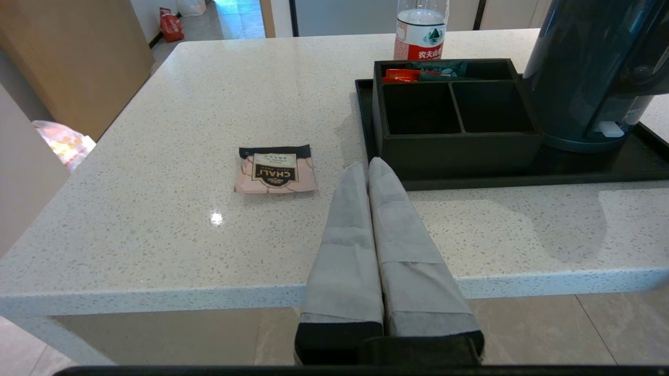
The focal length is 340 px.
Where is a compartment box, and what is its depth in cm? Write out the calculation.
Location: (456, 129)
Opposite edges: (456, 78), (458, 176)
Size in pixels = √((458 - 456)² + (176 - 78)²) = 98 px
True size ≈ 11.3 cm
Distance from the camera = focal length × true size / size in pixels = 340 × 11.3 / 98 = 39.2 cm
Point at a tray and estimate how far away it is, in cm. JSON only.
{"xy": [637, 162], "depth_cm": 39.3}
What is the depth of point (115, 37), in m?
2.274
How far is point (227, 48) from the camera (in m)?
0.701
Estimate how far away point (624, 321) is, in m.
1.117
